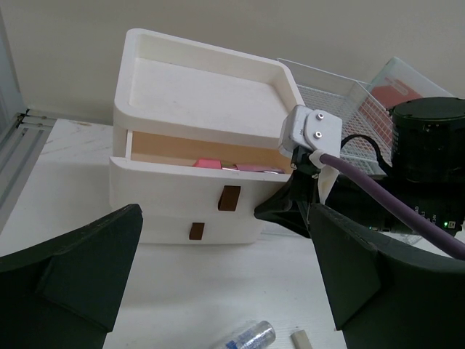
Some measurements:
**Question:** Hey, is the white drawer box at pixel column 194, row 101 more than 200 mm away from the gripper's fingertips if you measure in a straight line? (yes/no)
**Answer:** Yes.

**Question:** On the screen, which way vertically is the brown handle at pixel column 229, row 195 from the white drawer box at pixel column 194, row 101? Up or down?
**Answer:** Down.

